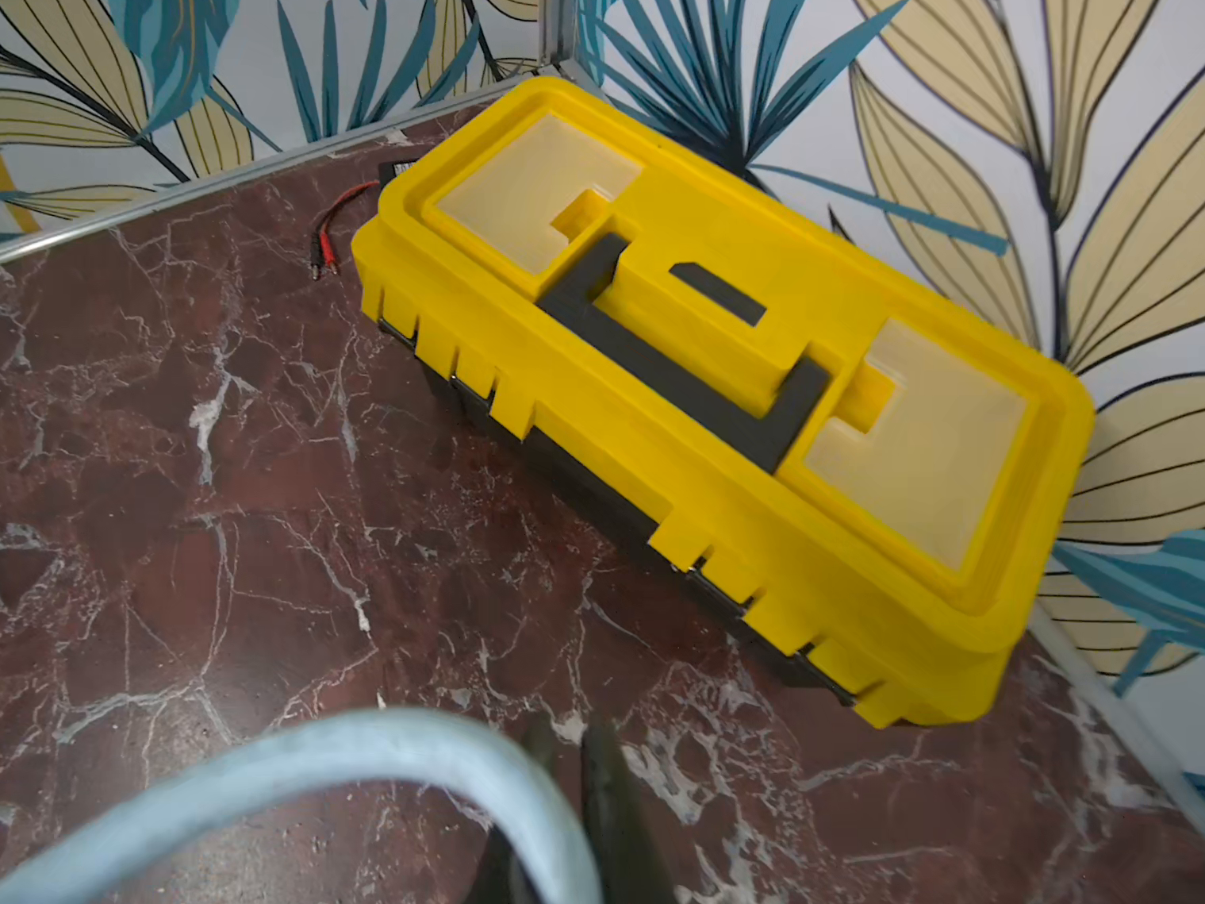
Prompt: Ignore everything else; how wide is the yellow toolbox, in meters? Roughly is fine. Reply in plain English.
Response: I'd put it at 0.16 meters.

Prompt: How much does the yellow toolbox measure along its longest side, in meters? Roughly is fine. Reply in plain English.
Response: I'd put the yellow toolbox at 0.33 meters.

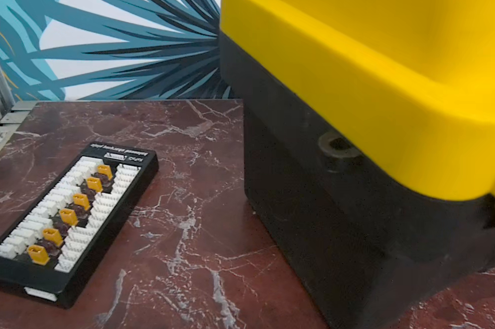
Prompt: How much does the black connector board measure along its longest side, in meters? Roughly is fine. Reply in plain English.
Response: I'd put the black connector board at 0.14 meters.

